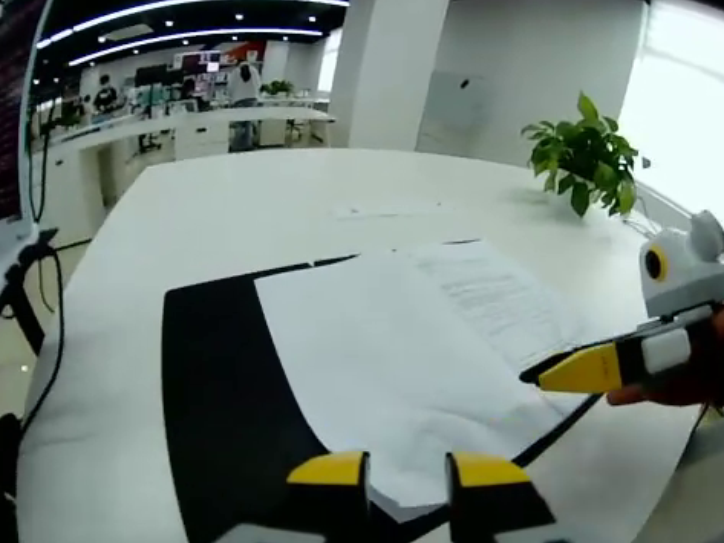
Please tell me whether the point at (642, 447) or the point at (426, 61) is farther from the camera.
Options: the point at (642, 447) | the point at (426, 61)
the point at (426, 61)
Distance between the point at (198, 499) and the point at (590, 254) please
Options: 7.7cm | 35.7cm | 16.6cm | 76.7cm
76.7cm
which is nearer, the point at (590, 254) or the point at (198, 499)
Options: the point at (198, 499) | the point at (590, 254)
the point at (198, 499)
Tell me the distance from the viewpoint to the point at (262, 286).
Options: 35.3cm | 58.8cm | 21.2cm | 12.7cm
35.3cm
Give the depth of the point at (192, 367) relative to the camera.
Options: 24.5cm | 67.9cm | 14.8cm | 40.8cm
24.5cm
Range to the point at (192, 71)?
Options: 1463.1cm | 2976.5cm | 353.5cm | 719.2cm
353.5cm
